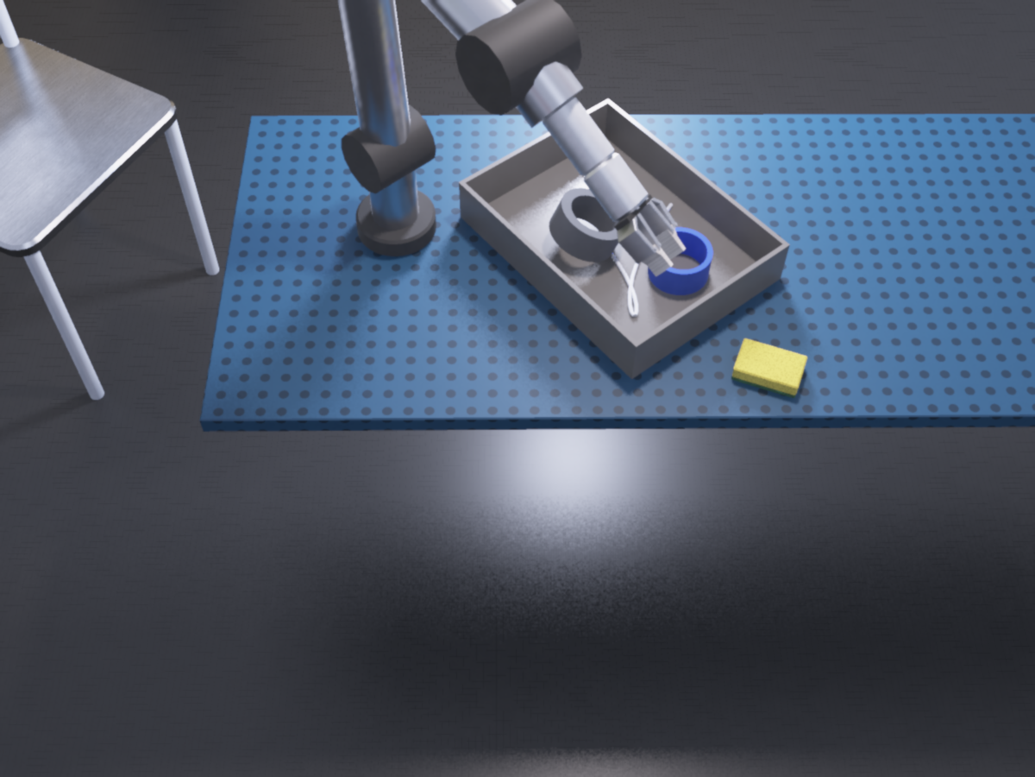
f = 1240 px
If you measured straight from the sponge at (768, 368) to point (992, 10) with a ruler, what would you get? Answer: 199 cm
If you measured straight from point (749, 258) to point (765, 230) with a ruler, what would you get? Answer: 7 cm
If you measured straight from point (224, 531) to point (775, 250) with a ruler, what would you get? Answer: 116 cm
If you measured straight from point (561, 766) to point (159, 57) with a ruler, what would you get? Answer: 204 cm
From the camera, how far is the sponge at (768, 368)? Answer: 172 cm
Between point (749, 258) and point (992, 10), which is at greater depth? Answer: point (992, 10)
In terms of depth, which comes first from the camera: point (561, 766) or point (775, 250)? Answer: point (775, 250)
